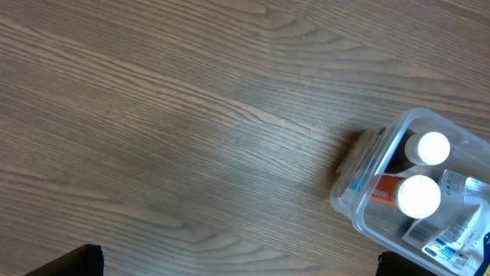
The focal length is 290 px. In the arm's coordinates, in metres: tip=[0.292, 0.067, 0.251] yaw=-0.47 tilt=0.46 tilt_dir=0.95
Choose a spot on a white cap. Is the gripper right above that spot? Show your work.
White cap: at (418, 194)
Going straight down, the gripper lands at: (222, 186)
Error right in the picture ~ 0.151 m
Error up in the picture ~ 0.007 m, after correcting for the viewing angle (in raw pixels, the point is below the landing spot)
Picture right, in the arm's axes = (cos(yaw), sin(yaw)) = (cos(-0.47), sin(-0.47)) = (0.892, -0.453)
Picture up, in the arm's axes = (-sin(yaw), cos(yaw)) = (0.453, 0.892)
Move = error right * picture right + error up * picture up = 0.151 * (0.892, -0.453) + 0.007 * (0.453, 0.892) = (0.138, -0.062) m
Target = tip + move = (0.292, 0.067) + (0.138, -0.062) = (0.430, 0.005) m
Distance to move = sqrt(0.138**2 + (-0.062)**2) = 0.151 m
Lined up (within 0.02 m)? 0.151 >= 0.02, so no
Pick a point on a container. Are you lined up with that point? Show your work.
Container: at (377, 221)
Going straight down, the gripper lands at: (222, 186)
Error right in the picture ~ 0.199 m
Error up in the picture ~ -0.045 m
Picture right, in the arm's axes = (cos(yaw), sin(yaw)) = (cos(-0.47), sin(-0.47)) = (0.892, -0.453)
Picture up, in the arm's axes = (-sin(yaw), cos(yaw)) = (0.453, 0.892)
Move = error right * picture right + error up * picture up = 0.199 * (0.892, -0.453) + (-0.045) * (0.453, 0.892) = (0.157, -0.130) m
Target = tip + move = (0.292, 0.067) + (0.157, -0.130) = (0.449, -0.063) m
Distance to move = sqrt(0.157**2 + (-0.130)**2) = 0.204 m
Lined up (within 0.02 m)? 0.204 >= 0.02, so no
